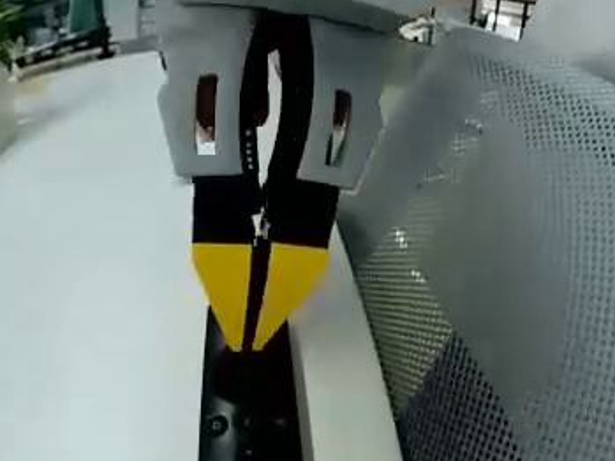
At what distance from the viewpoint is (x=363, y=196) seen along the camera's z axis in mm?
263

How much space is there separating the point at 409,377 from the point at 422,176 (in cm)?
12.1

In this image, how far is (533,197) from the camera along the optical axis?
16.0 cm

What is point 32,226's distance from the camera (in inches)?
9.36

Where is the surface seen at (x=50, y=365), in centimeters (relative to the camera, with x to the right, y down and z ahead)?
(-12.5, 6.1, 14.1)

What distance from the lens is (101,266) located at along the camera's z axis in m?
0.20

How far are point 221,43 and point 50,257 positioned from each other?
193 mm

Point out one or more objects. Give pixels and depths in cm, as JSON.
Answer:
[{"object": "remote control", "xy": [252, 458], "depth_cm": 9.8}]

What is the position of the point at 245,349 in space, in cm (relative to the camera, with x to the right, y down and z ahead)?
(-2.4, 4.6, 13.7)

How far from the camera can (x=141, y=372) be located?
0.481 ft

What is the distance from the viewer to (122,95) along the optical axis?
1.878ft

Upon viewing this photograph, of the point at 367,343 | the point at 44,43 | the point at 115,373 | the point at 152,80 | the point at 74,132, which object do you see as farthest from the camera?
the point at 44,43

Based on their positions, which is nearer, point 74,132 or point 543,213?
point 543,213

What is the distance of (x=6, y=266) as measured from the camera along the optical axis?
7.78 inches

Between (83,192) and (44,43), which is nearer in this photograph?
(83,192)

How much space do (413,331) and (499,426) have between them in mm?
75

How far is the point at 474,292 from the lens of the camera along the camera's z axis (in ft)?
0.57

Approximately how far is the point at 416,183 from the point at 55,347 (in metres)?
0.23
